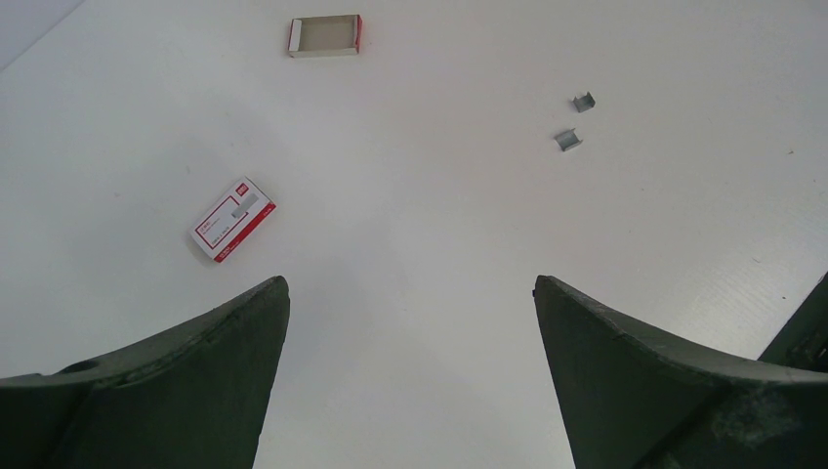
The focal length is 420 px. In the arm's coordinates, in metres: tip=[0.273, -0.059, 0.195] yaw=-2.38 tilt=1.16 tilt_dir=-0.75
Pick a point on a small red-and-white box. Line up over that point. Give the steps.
Small red-and-white box: pixel (242, 207)
Where the gripper would land: (446, 323)
Offset right in the picture: about -0.171 m
Offset up in the picture: about 0.098 m
Picture right, in the arm's axes = (cos(yaw), sin(yaw)) = (cos(-2.38), sin(-2.38)) = (-0.724, -0.690)
Picture up, in the arm's axes = (-sin(yaw), cos(yaw)) = (0.690, -0.724)
Move = offset right * picture right + offset up * picture up = -0.171 * (-0.724, -0.690) + 0.098 * (0.690, -0.724) = (0.191, 0.047) m
Goal = tip + move = (0.273, -0.059) + (0.191, 0.047) = (0.464, -0.012) m
Length of the move = sqrt(0.191^2 + 0.047^2) = 0.197 m
Lined up to begin with (within 0.02 m)? 0.197 >= 0.02, so no
